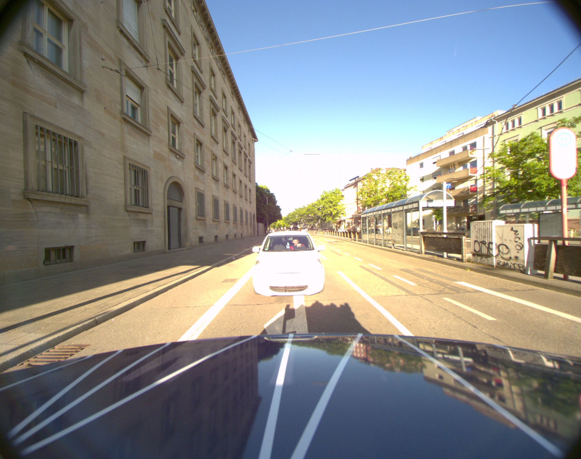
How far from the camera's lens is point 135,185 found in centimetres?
1141

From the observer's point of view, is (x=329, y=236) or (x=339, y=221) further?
(x=339, y=221)

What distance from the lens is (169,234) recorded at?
1274 centimetres

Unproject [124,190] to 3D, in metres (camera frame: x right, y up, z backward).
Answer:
(-7.39, 1.82, -9.00)

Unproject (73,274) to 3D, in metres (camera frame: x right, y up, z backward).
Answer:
(-7.37, -1.44, -6.89)

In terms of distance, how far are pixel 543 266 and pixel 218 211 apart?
67.0 ft

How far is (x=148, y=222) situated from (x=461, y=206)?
39.4 meters

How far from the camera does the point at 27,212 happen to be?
18.8 ft

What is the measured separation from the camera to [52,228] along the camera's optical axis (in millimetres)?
6342

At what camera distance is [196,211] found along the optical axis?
1568 centimetres

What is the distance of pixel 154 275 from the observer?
733 centimetres

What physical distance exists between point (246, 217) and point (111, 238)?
24.5 meters

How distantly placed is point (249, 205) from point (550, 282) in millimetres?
33573

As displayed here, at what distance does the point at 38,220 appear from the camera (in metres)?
6.00

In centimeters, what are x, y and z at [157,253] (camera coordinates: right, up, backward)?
(-733, -120, -1113)

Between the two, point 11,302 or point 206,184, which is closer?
point 11,302

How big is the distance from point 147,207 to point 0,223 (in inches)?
206

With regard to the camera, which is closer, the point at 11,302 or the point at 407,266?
the point at 11,302

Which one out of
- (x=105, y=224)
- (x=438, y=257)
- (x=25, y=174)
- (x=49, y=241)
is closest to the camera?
(x=25, y=174)

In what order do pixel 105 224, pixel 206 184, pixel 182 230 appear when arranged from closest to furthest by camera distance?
1. pixel 105 224
2. pixel 182 230
3. pixel 206 184

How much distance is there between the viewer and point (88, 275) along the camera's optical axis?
274 inches

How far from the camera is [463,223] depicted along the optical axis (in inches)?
1276

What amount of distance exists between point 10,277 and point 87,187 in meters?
3.51
